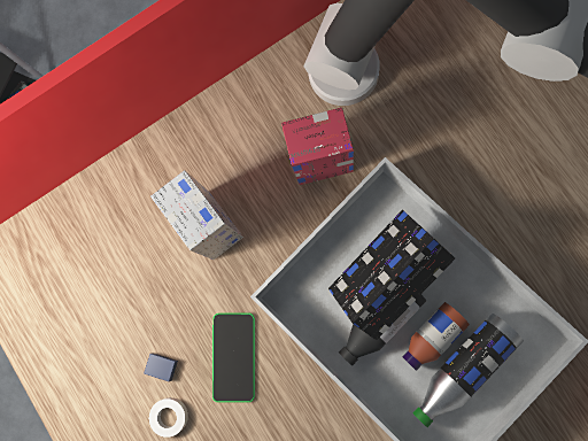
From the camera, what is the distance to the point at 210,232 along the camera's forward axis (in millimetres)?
963

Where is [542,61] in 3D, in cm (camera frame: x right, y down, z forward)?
(28.9, -18.5, 79.1)

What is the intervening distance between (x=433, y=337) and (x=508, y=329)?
0.359ft

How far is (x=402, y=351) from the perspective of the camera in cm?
108.2

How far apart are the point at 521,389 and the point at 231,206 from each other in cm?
54.4

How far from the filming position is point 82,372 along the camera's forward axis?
3.684 ft

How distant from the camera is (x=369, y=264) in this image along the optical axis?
101.9 centimetres

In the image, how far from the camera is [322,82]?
1121 millimetres

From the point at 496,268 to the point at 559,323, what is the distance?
11.9 cm

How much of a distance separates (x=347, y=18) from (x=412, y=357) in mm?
510

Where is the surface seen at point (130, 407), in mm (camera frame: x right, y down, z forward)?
(-267, 304, 1109)

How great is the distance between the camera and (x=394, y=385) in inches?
42.37

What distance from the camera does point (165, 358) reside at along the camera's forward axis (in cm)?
109.6

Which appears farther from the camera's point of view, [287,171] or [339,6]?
[287,171]

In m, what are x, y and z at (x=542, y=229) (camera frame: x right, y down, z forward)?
(0.398, 0.014, 1.093)

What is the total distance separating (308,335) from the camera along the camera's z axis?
1.098 metres

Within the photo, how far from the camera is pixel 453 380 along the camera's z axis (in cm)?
101.3

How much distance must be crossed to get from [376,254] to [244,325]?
25.0 centimetres

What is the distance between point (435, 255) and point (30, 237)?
0.683 meters
